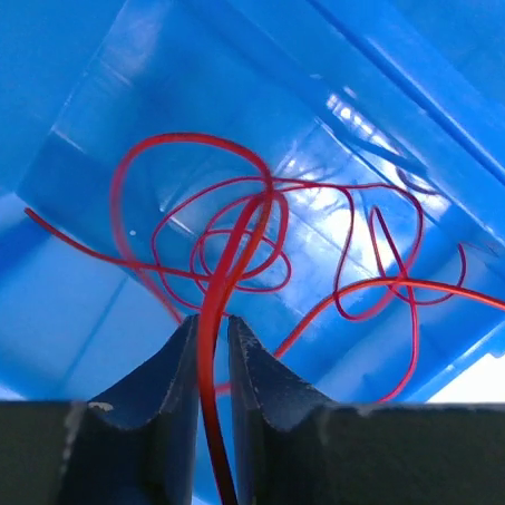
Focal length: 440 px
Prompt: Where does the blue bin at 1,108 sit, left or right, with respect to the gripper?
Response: Left

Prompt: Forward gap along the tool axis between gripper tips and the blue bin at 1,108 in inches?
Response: 2.5 inches

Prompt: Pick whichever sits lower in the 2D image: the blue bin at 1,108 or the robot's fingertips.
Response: The robot's fingertips

